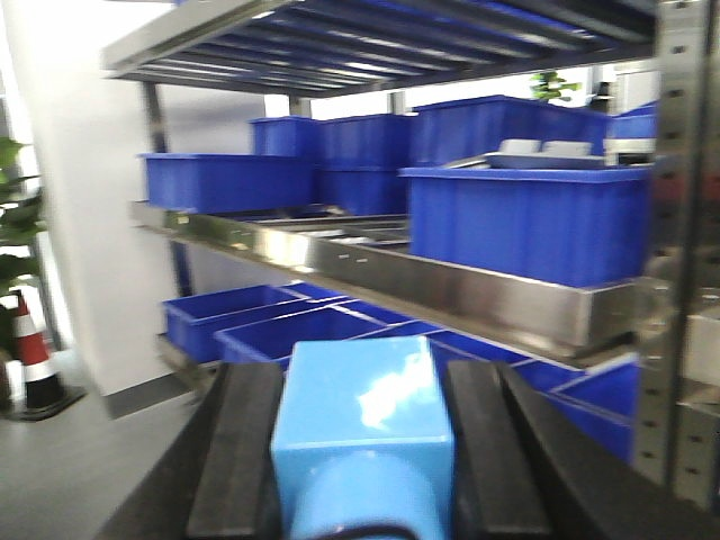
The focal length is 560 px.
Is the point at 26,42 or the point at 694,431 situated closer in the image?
the point at 694,431

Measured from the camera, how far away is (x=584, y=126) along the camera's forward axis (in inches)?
61.24

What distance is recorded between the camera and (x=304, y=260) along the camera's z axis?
1.096 m

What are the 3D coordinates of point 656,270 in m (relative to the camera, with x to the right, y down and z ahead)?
(0.354, 0.022, 0.671)

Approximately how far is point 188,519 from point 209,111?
2294 mm

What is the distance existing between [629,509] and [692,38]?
755mm

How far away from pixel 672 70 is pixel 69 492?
2.165 meters

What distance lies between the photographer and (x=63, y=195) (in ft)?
6.619

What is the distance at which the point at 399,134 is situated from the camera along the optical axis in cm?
167.2

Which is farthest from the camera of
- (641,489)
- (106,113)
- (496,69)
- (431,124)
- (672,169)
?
(106,113)

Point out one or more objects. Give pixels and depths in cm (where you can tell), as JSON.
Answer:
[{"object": "striped cone", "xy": [34, 354]}, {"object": "light blue block", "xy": [362, 422], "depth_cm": 9.4}]

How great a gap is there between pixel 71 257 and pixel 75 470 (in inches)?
31.07

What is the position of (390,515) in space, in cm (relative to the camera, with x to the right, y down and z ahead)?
(0.5, 3.7, 7.8)

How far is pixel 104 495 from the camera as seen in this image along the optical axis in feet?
6.307

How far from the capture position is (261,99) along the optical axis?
2.325m

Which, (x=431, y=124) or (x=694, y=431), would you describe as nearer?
(x=694, y=431)

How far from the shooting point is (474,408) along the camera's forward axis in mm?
98

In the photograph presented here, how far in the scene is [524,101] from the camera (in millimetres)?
1309
